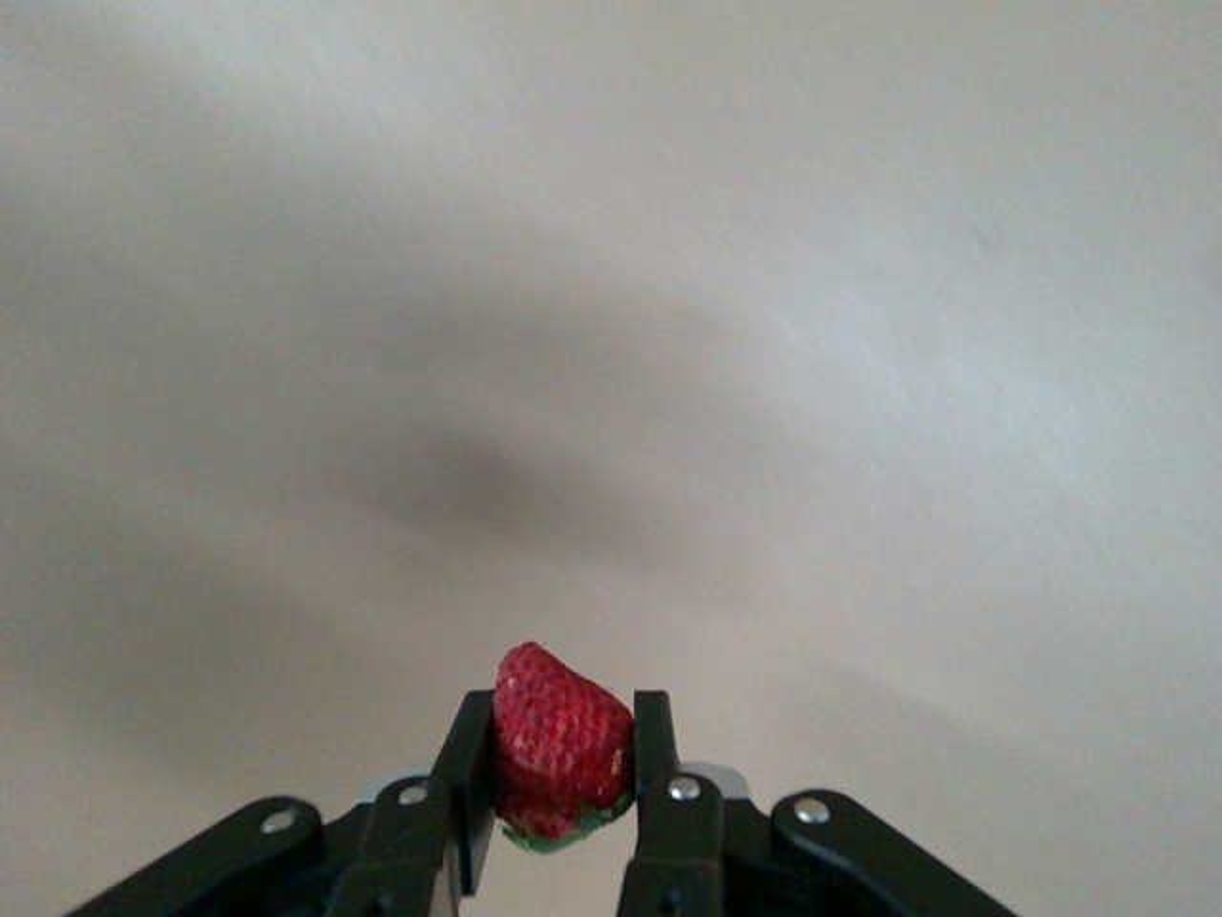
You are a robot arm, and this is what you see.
Can you tell whether the red strawberry is broader than 3.8cm? Nope
